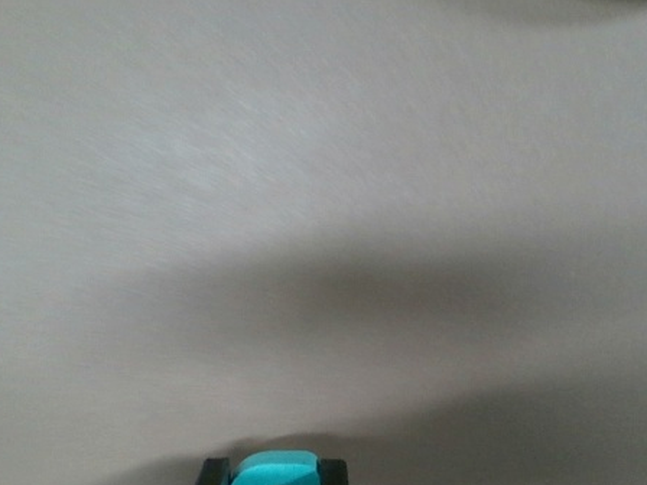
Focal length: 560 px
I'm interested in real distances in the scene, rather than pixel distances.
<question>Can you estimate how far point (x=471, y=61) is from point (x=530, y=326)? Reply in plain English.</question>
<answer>Straight-line distance, point (x=530, y=326) to point (x=471, y=61): 3.3 inches.</answer>
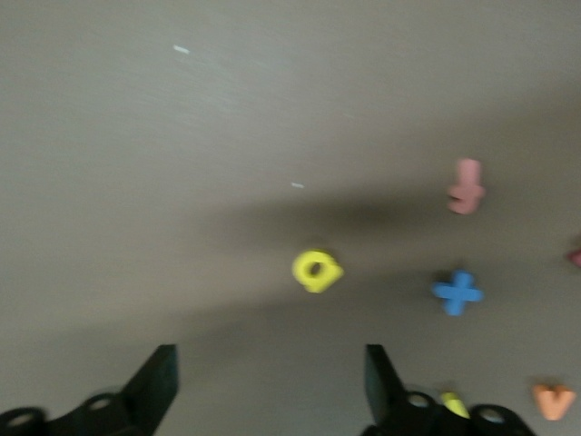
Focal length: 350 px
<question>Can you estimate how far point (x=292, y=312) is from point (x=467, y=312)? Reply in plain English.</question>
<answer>Straight-line distance, point (x=467, y=312) to point (x=292, y=312): 4.8 inches.</answer>
